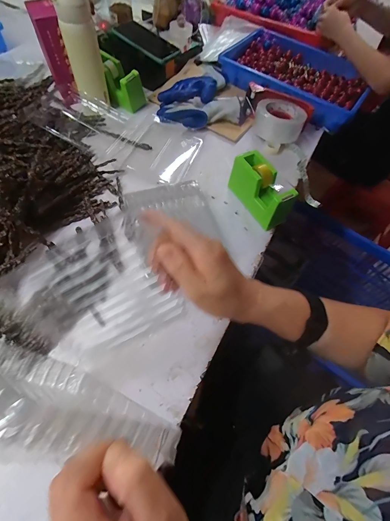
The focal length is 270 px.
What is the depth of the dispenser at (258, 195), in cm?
50.7
